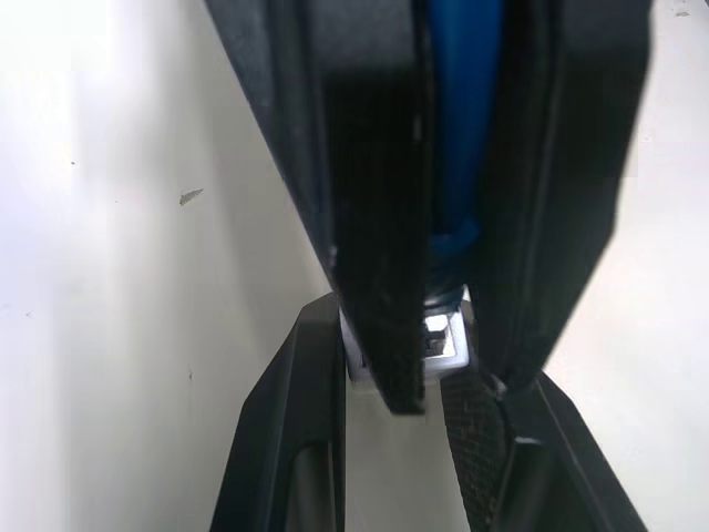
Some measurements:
In this picture, how far from the camera is point (127, 314)?
[1] 11 centimetres
[2] 21 centimetres
[3] 6 centimetres
[4] 41 centimetres

1

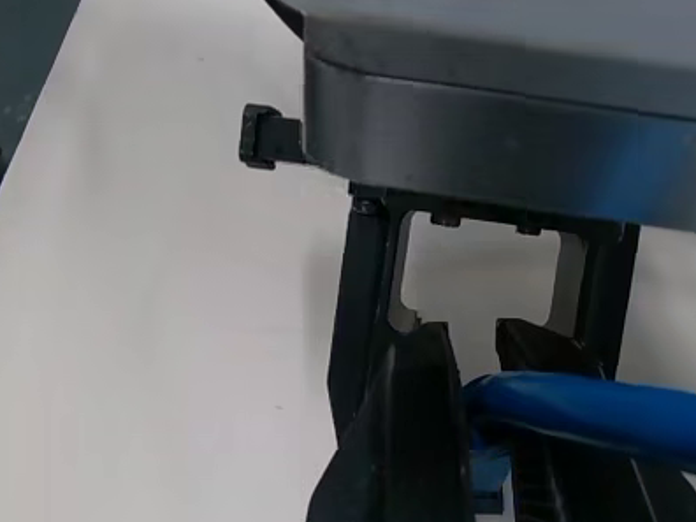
In this picture, how far from the camera is point (670, 505)?
[1] 11 centimetres
[2] 6 centimetres
[3] 20 centimetres
[4] 3 centimetres

2

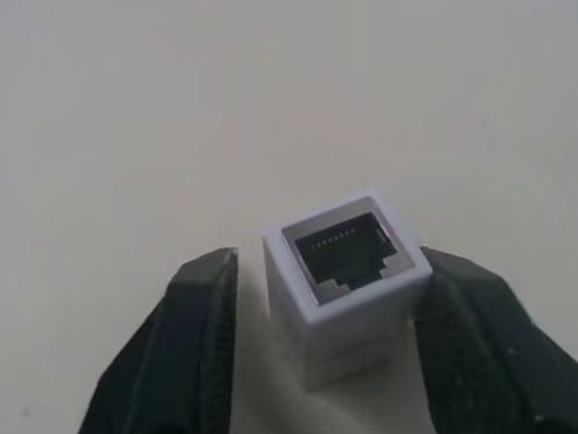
In this picture, how far from the camera is the coupler at (344, 282)?
[1] 17 centimetres
[2] 8 centimetres
[3] 6 centimetres
[4] 12 centimetres

2

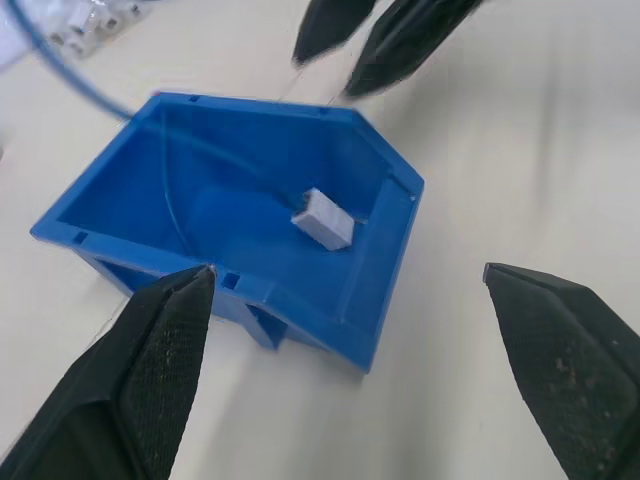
In this picture, how far from the camera is the white coupler at (323, 218)?
[1] 24 centimetres
[2] 15 centimetres

1

